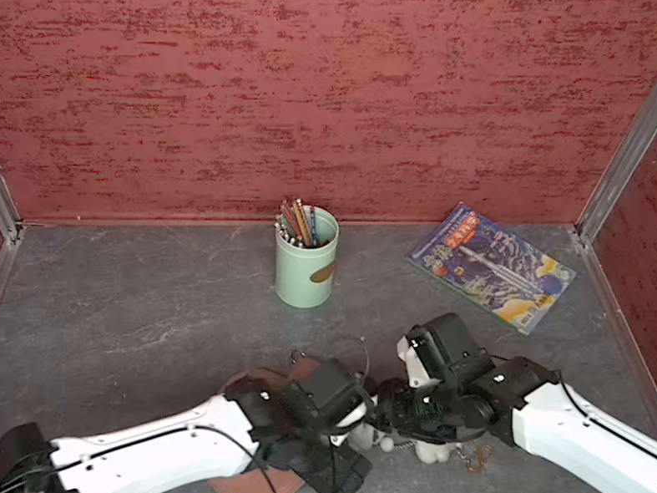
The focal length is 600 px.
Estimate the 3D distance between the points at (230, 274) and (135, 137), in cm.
30.7
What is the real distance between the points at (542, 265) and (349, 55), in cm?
54.8
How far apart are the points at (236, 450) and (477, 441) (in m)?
0.532
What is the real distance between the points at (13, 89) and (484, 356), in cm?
87.0
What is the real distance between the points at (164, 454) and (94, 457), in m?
0.058
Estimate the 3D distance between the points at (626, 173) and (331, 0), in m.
0.666
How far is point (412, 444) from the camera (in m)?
0.910
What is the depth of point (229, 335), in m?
1.063
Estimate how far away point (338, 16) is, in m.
0.928
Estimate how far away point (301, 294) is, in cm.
109.9
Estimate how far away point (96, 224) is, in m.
1.252
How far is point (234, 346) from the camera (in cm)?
105.3
